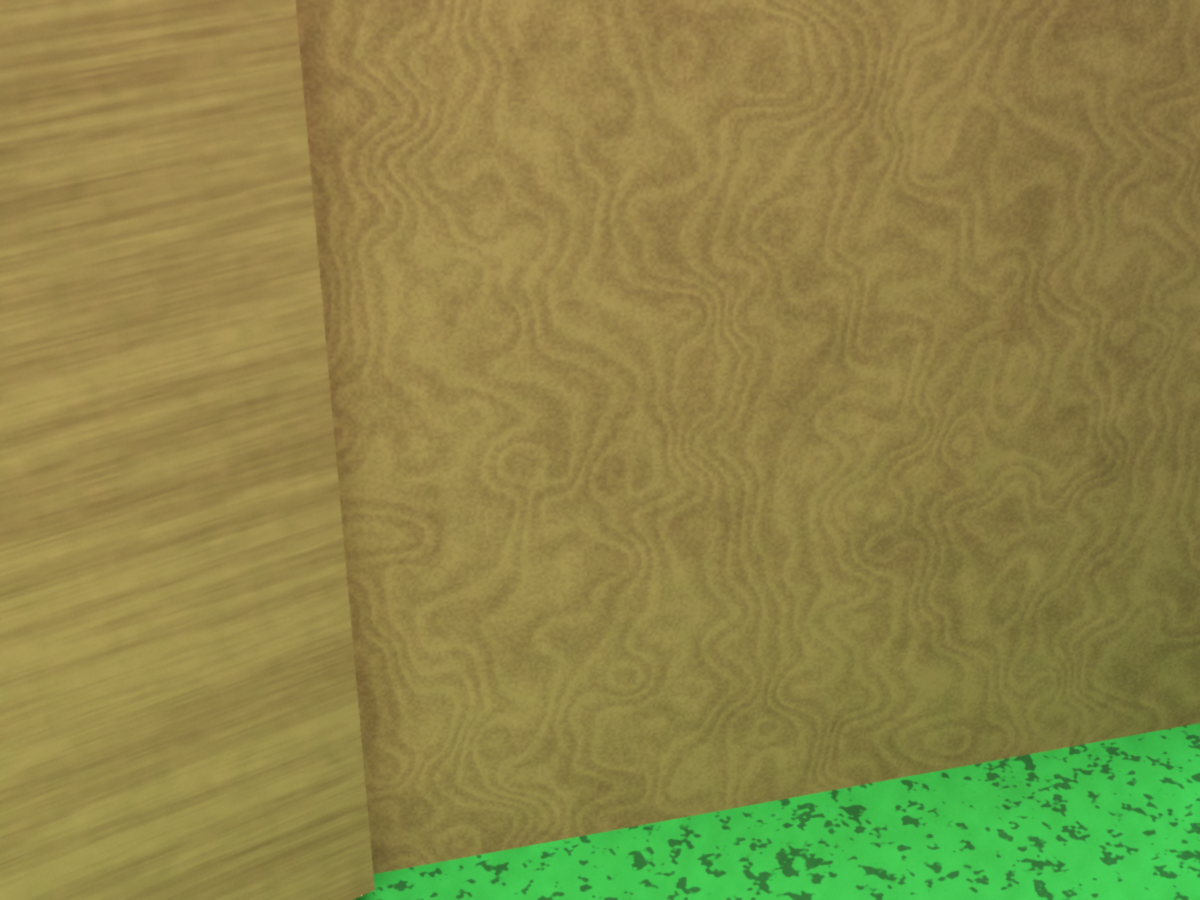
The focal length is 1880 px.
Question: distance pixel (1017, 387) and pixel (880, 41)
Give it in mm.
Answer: ~101mm

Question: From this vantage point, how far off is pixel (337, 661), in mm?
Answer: ~444mm

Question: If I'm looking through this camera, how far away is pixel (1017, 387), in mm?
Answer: ~474mm

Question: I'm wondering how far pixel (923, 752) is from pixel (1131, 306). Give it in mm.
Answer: ~136mm

